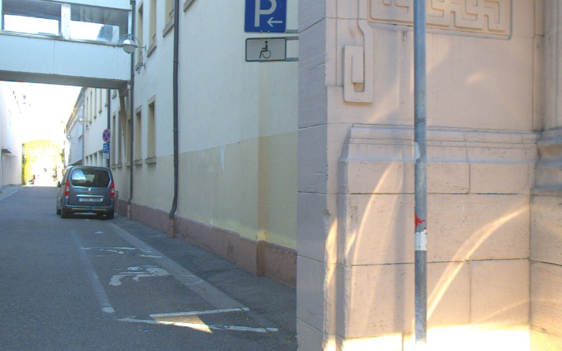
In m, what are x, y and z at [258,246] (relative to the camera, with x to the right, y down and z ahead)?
(-0.29, 0.87, 8.17)

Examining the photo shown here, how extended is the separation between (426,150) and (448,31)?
2.17 feet

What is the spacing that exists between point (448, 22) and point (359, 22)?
1.90 ft

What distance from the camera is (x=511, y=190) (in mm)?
3530

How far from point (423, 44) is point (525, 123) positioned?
95 cm

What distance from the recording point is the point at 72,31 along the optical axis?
67.6 feet

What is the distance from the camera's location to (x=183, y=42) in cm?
1362

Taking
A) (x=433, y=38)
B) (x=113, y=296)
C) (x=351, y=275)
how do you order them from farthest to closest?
(x=113, y=296) → (x=433, y=38) → (x=351, y=275)

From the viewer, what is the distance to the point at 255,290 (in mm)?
6936

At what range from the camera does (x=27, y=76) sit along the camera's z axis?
21225 millimetres

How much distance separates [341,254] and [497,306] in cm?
92

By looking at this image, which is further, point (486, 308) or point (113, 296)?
point (113, 296)

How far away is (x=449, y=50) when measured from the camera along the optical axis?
11.5ft

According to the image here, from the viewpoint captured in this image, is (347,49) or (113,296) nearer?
(347,49)

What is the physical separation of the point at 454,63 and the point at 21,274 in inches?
253

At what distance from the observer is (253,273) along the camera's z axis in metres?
8.12

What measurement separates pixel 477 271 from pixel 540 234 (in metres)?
0.44

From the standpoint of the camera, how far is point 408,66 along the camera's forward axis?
11.2 ft

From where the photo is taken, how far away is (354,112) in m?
3.32

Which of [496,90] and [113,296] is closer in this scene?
[496,90]

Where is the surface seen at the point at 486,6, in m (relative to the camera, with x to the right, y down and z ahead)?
(1.16, -0.91, 3.59)

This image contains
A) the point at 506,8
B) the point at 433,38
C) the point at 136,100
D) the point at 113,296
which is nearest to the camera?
the point at 433,38

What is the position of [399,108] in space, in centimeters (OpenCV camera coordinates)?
(63, -34, 339)
